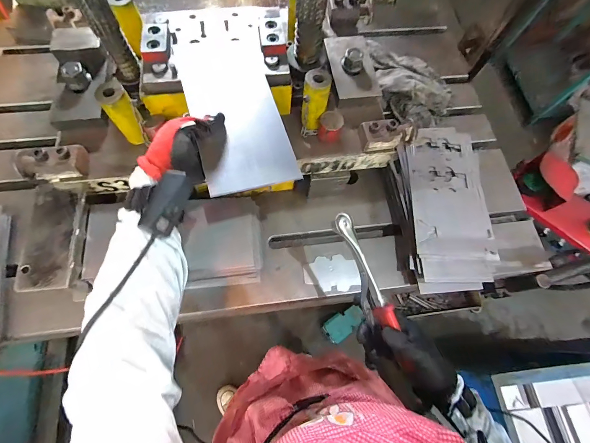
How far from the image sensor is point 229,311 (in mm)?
509

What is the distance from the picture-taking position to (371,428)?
10.40 inches

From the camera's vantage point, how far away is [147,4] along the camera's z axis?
109.9 cm

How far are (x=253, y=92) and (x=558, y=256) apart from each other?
3.755 feet

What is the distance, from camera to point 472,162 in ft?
1.941

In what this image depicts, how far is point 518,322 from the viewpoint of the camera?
151.9 cm

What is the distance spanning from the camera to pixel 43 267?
41.0 cm

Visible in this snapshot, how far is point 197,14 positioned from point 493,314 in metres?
1.889

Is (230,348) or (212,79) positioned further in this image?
(230,348)

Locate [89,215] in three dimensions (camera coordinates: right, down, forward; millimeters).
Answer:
(-330, -9, 465)

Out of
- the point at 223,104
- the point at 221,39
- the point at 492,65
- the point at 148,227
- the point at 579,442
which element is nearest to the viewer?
the point at 148,227

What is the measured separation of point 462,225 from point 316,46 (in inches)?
16.25

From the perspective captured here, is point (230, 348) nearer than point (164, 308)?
No

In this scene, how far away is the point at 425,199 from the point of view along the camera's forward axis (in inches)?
21.68

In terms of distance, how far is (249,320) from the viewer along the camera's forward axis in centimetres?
142.4

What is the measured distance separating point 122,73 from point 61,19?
0.199 m

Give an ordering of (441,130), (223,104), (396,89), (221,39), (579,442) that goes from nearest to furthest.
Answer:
1. (223,104)
2. (221,39)
3. (441,130)
4. (396,89)
5. (579,442)

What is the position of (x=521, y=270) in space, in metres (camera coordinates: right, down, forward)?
(0.458, 0.099, 0.586)

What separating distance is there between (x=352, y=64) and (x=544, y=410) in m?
1.356

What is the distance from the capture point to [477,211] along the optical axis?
1.838 ft

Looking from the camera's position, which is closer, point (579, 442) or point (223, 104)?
point (223, 104)

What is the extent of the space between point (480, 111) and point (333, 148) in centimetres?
228.0

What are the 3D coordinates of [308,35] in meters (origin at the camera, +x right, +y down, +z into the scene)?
(0.022, -0.296, 0.462)
